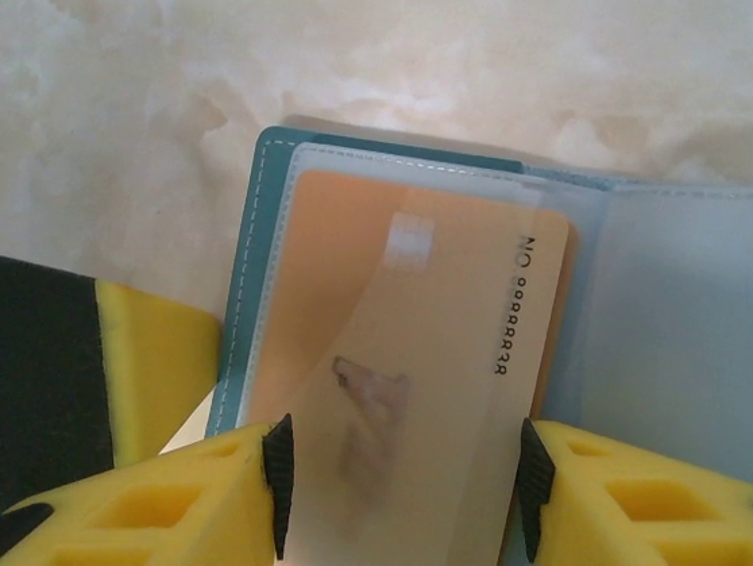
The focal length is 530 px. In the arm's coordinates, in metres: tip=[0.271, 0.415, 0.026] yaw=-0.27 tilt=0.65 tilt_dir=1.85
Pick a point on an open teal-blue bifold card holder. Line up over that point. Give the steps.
Open teal-blue bifold card holder: at (254, 283)
Spot straight below the gripper: (409, 443)
Offset right in the image: about -0.037 m
Offset up in the image: about 0.029 m
Image right, in the arm's axes = (cos(yaw), sin(yaw)) = (cos(-0.27), sin(-0.27)) = (0.964, -0.267)
Image up, in the arm's axes = (-sin(yaw), cos(yaw)) = (0.267, 0.964)
Move = offset right * image right + offset up * image up = -0.037 * (0.964, -0.267) + 0.029 * (0.267, 0.964) = (-0.028, 0.038) m
Goal = tip + move = (0.271, 0.415) + (-0.028, 0.038) = (0.243, 0.453) m
Distance to move = sqrt((-0.028)^2 + 0.038^2) = 0.047 m
Lined up already (within 0.02 m)? 0.047 >= 0.02, so no
